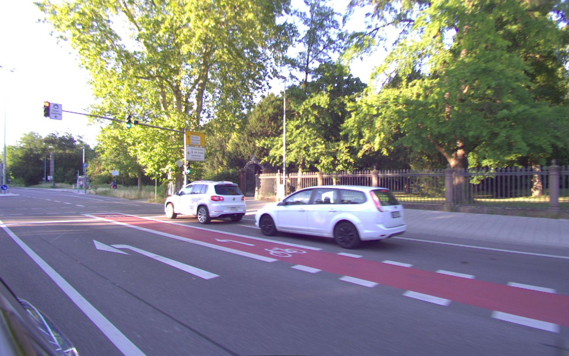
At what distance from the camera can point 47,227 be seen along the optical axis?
990 cm

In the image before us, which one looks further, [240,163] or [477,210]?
[240,163]

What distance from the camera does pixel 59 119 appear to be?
1672cm

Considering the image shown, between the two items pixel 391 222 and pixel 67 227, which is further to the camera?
pixel 67 227

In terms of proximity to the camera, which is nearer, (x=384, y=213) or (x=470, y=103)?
(x=384, y=213)

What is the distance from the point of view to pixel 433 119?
13.4 m

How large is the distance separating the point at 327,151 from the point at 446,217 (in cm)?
1015

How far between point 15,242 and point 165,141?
724 inches

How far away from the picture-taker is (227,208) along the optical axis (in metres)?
11.0

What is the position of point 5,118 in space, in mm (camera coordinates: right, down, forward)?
(-31477, -6477, 33896)

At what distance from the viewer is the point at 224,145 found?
185ft

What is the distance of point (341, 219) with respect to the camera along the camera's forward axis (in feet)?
23.1

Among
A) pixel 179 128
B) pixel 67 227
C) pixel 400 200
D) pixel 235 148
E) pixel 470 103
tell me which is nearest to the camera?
pixel 400 200

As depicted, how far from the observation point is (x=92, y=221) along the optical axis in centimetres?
1204

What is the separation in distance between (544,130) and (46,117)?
2399cm

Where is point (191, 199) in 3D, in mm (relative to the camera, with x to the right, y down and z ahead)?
(-3592, 887, 11973)

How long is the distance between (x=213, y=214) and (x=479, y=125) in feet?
38.4

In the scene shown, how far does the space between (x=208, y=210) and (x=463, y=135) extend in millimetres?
12847

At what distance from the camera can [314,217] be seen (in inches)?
297

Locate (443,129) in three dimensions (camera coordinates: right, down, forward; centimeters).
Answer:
(716, -200, 1292)

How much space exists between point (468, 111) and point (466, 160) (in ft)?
11.1

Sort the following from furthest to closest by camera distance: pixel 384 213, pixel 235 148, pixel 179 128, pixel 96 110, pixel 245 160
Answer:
pixel 235 148
pixel 245 160
pixel 96 110
pixel 179 128
pixel 384 213

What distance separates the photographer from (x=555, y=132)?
1202cm
